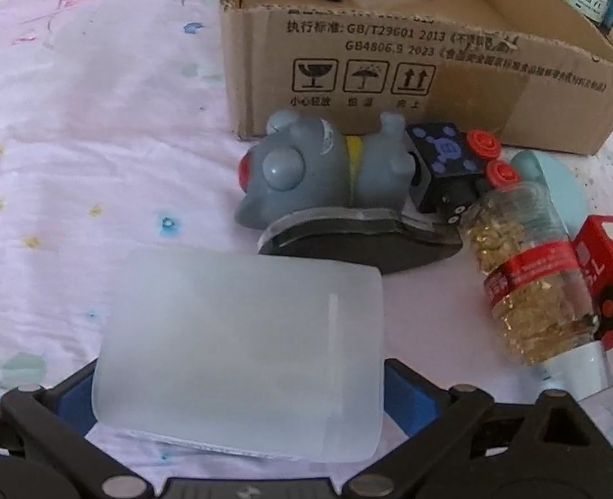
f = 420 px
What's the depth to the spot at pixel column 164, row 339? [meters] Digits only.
0.114

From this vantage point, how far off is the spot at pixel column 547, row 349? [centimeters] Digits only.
13.1

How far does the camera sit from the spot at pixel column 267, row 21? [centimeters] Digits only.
15.1

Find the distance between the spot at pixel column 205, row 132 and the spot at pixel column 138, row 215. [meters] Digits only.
0.060

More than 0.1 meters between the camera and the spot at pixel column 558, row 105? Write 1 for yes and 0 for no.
1

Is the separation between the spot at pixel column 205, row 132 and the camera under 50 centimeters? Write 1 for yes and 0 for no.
1

